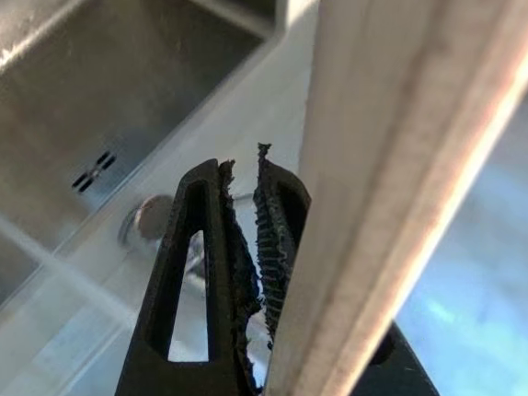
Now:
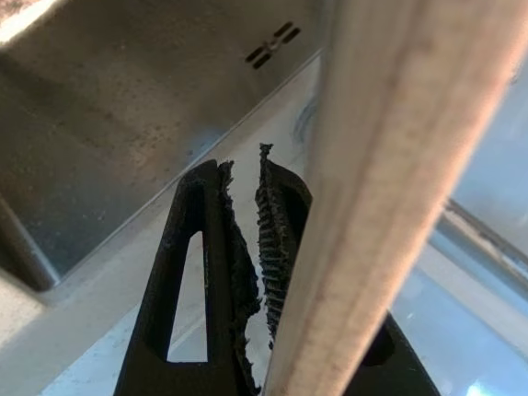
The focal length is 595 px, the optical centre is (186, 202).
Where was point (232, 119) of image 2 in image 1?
[63, 235]
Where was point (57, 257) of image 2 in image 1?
out of view
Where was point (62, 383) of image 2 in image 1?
out of view
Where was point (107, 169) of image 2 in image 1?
out of view
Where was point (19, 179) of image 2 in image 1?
out of view
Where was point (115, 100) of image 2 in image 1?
out of view
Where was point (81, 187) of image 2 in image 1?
out of view
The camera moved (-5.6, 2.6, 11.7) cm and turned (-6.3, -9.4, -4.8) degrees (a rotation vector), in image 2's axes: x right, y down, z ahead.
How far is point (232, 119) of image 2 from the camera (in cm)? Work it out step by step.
Match in image 1: (63, 235)
Lens distortion: small
Corrected for the turn = (63, 235) rotated by (6.3, 9.4, 4.8) degrees = (163, 163)
Disparity in x = 163 − 232 = -69 px
Pixels from centre = 163 − 186 = -23 px
Depth = (focal length × move right − pixels from centre × move ahead) ÷ disparity = (595 × (-5.6) − (-23) × 11.7) ÷ (-69) = (-3332 − (-269.1)) ÷ (-69) = -3062.9 ÷ (-69) = 44.4 cm
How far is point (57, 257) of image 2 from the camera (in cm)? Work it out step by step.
Match in image 1: out of view, so can't triangulate
Depth ≈ 42.6 cm
